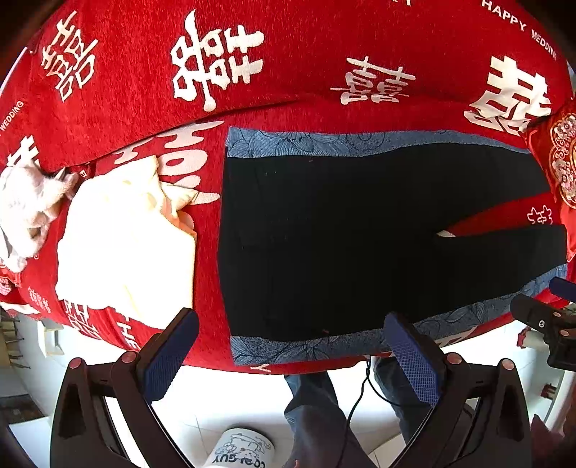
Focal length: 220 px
distance camera to the red bed cover at (288, 54):
0.302 m.
distance camera to the spot at pixel (414, 179):
0.314 m.
distance camera to the spot at pixel (284, 154):
0.339 m.
distance camera to the cream garment at (126, 234):
0.339 m.
distance camera to the spot at pixel (175, 102):
0.333 m.
distance camera to the spot at pixel (267, 217):
0.312 m.
the spot at pixel (398, 257) range from camera:
0.284 m.
